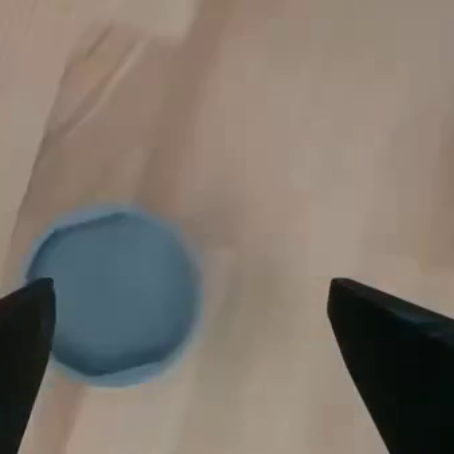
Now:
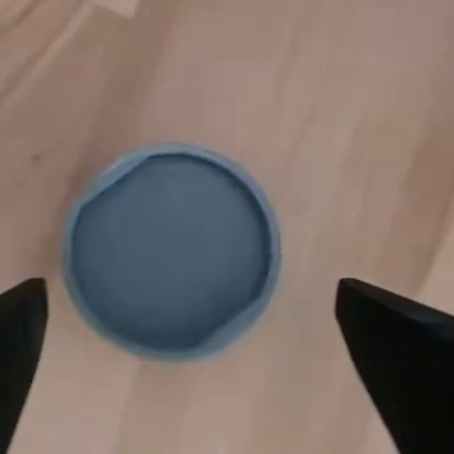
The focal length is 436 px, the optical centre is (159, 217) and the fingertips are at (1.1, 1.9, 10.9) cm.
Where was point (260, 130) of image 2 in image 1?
[297, 135]
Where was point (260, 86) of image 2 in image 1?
[295, 95]
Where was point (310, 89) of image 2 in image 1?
[339, 96]
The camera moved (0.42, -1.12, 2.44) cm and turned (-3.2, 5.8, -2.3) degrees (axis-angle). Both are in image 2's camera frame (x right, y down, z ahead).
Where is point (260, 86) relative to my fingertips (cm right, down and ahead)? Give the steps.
Match in image 1: (295, 95)
Lens distortion: small
Corrected for the turn = (295, 95) rotated by (3.2, -5.8, 2.3) degrees = (255, 77)
Parallax in y = 77 − 86 = -9 px, too small to triangulate
Depth ≈ 16.1 cm
Right of the camera = (x − centre x) × depth / focal length = (260 − 159) × 16.1 / 436 = 3.7 cm
Down from the camera = (y − centre y) × depth / focal length = (86 − 217) × 16.1 / 436 = -4.8 cm
Offset = (right, down, depth) − fingertips = (3.7, -4.8, 16.1) − (1.1, 1.9, 10.9) = (2.6, -6.7, 5.2) cm
Between the fingers? no
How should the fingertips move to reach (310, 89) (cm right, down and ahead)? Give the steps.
Match in image 1: (339, 96)
Lens distortion: small, but the shift is too small to rely on once the turn is undone
Depth ≈ 16.2 cm
Right of the camera = (x − centre x) × depth / focal length = (310 − 159) × 16.2 / 436 = 5.6 cm
Down from the camera = (y − centre y) × depth / focal length = (89 − 217) × 16.2 / 436 = -4.8 cm
Offset = (right, down, depth) − fingertips = (5.6, -4.8, 16.2) − (1.1, 1.9, 10.9) = (4.5, -6.7, 5.3) cm
Between the fingers? no
